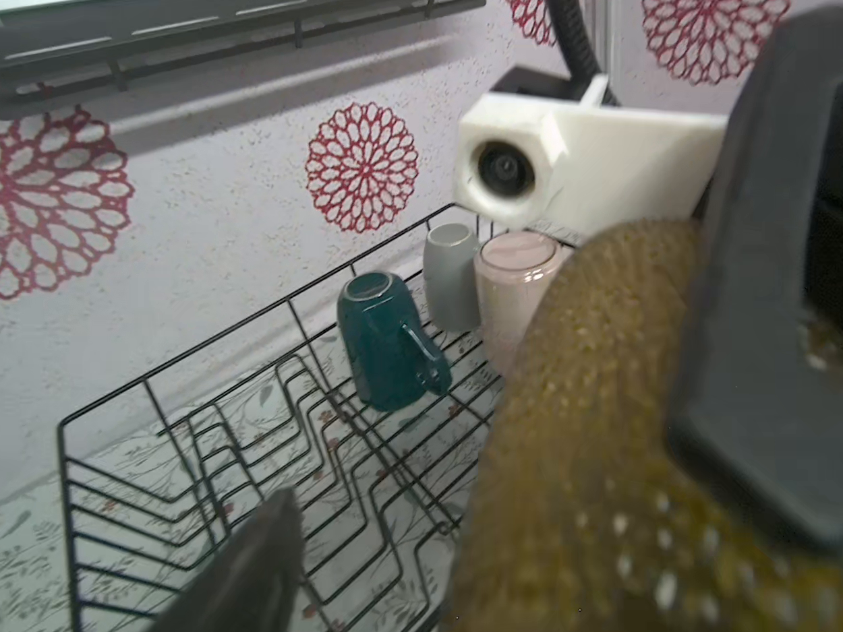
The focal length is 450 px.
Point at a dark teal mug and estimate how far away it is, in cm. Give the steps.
Pixel: (397, 362)
Edges: (364, 273), (412, 402)
Size in the image = √((412 - 364)² + (402 - 273)²) = 138 px
Real size ≈ 12.6 cm
Depth = focal length · real size / size in the image = 450 · 12.6 / 138 = 41.1 cm
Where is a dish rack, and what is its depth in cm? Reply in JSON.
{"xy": [159, 493], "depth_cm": 43.0}
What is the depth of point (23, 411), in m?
0.463
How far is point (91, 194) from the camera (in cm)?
44.5
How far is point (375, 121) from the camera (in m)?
0.596
